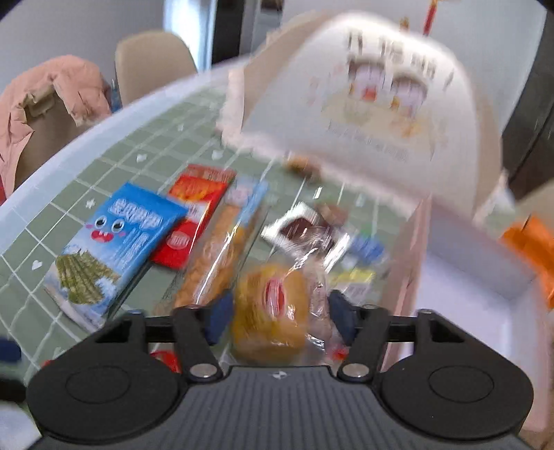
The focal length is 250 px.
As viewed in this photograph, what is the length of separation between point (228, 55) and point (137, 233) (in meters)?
3.78

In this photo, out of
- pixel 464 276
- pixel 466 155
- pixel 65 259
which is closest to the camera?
pixel 65 259

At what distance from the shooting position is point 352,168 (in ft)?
1.05

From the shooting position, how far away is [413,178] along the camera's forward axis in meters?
0.30

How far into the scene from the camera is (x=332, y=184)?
0.31m

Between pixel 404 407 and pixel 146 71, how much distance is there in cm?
105.8

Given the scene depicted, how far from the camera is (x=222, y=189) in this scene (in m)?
0.27

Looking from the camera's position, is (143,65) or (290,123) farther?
(143,65)

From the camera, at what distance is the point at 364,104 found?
11.76 inches

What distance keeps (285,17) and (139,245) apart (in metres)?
1.89

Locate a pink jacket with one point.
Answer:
(52,93)

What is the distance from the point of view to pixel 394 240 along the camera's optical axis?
0.27 m

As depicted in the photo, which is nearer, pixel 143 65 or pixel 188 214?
pixel 188 214

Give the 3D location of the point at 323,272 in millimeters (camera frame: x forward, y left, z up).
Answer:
(226, -38, -35)

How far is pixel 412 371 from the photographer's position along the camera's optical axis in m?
0.05

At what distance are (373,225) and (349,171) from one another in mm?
86

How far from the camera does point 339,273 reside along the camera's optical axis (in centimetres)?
22.8

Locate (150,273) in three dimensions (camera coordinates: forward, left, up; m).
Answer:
(0.199, 0.110, -0.034)
